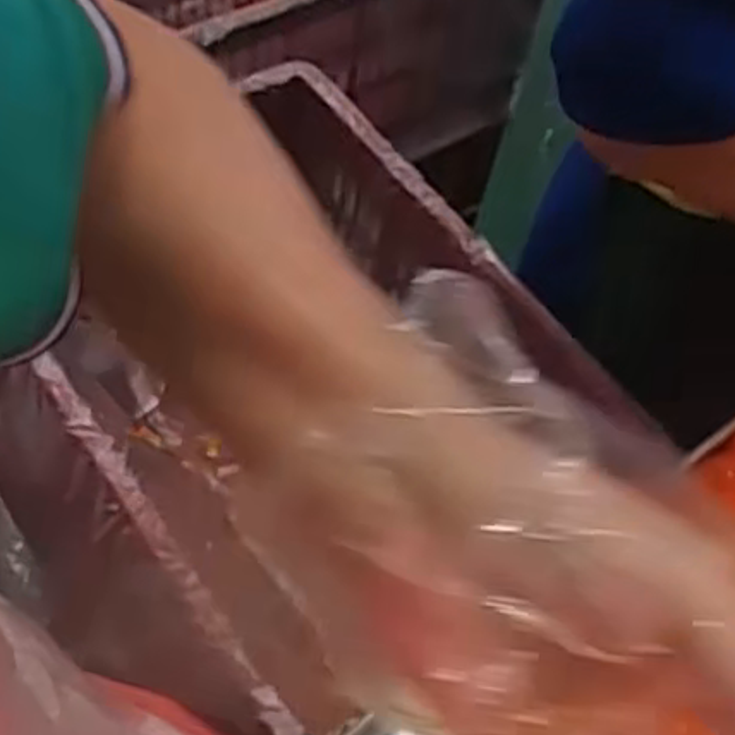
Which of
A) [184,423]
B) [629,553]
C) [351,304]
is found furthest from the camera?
[184,423]

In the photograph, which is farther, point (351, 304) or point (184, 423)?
point (184, 423)

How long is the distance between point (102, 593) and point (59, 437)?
0.313 ft

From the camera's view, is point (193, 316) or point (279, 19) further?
point (279, 19)

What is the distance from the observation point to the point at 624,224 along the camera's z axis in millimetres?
667

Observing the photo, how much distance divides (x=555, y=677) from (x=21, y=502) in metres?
0.464

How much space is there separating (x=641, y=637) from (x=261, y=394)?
11.3 cm

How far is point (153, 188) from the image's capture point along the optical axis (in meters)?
0.309

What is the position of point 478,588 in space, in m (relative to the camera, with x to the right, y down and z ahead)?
(0.024, 0.049, 0.239)

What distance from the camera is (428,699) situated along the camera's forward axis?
0.903 feet

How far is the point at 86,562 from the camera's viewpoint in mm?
615

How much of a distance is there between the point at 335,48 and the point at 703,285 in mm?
425

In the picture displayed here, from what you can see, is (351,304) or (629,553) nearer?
(629,553)

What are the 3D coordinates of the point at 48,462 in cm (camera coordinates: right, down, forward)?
(-19.1, 5.7, 62.8)

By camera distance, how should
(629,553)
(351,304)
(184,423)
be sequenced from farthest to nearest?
(184,423) → (351,304) → (629,553)

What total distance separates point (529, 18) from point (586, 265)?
16.79 inches

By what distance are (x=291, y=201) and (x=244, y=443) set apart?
69 mm

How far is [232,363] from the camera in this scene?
29.4 centimetres

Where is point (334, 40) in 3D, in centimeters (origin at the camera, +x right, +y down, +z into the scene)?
(-3.1, -27.2, 94.7)

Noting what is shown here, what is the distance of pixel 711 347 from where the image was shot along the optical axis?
71.4cm

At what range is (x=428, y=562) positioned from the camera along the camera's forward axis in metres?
0.245

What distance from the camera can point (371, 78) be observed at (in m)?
1.049

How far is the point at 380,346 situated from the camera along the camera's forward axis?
280 mm
